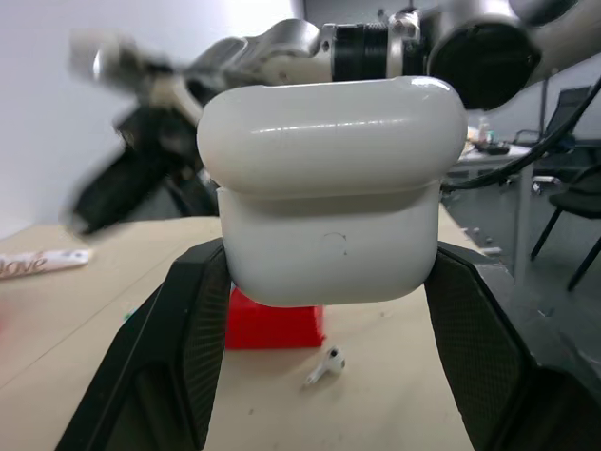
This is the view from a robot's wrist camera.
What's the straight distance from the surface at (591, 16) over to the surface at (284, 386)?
approximately 30.8 cm
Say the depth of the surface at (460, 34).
approximately 23.1 cm
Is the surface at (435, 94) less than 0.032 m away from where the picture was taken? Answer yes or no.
no
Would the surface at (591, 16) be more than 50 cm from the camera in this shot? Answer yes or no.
no
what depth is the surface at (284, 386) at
approximately 24.6 cm
